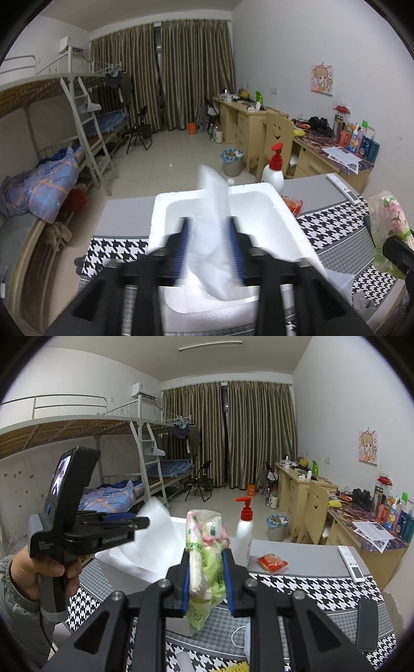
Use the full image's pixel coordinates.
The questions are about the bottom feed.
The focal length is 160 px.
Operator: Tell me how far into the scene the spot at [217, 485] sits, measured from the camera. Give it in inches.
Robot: Approx. 155.3 in
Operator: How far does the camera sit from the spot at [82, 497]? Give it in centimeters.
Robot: Approx. 139.6 cm
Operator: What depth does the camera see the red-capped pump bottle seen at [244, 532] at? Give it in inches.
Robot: Approx. 13.7 in
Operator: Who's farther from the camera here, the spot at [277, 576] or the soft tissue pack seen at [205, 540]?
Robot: The spot at [277, 576]
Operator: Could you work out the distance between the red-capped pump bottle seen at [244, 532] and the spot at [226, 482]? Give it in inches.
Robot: Approx. 150.5 in
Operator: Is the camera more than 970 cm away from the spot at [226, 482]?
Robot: No
